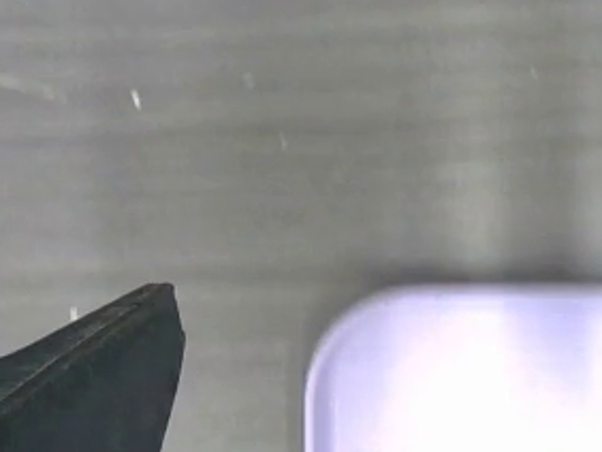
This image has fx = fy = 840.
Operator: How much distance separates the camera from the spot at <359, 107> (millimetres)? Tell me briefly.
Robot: 271 mm or so.
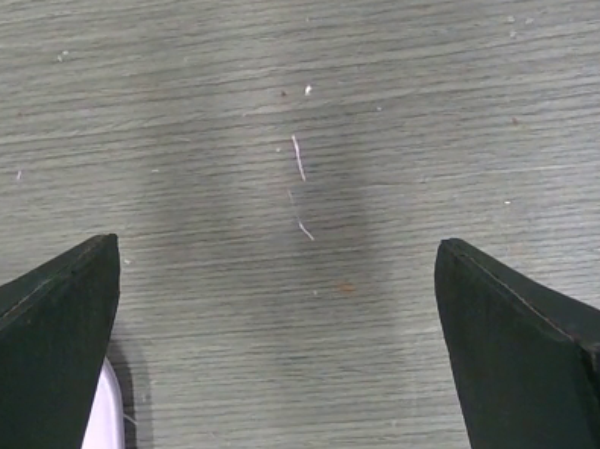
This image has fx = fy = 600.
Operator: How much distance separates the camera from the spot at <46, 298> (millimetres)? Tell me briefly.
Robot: 106 mm or so.
